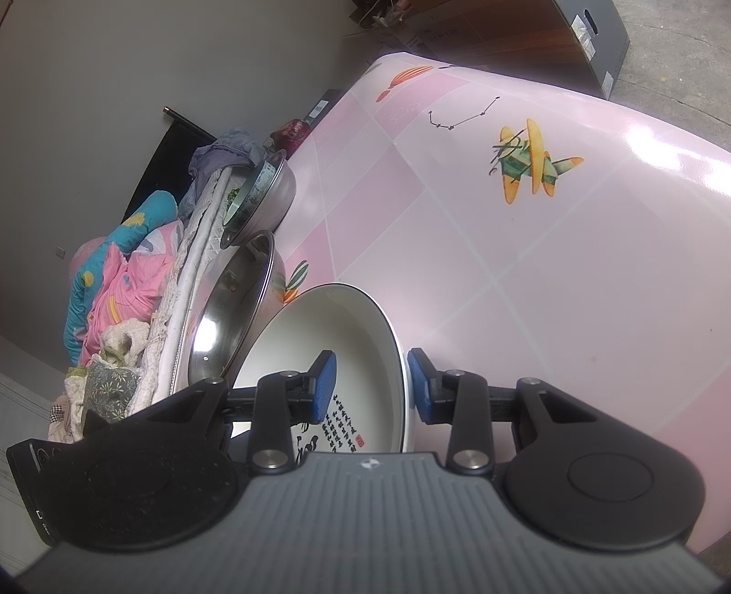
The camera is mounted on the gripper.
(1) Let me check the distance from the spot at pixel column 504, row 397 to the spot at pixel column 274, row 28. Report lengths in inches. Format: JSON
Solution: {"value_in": 81}
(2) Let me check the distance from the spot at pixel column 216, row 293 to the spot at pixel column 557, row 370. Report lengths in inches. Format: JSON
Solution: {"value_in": 16}
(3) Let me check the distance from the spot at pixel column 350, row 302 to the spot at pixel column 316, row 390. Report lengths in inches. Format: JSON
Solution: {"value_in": 3}
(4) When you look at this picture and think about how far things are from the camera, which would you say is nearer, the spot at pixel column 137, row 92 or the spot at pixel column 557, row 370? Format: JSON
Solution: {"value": "spot at pixel column 557, row 370"}
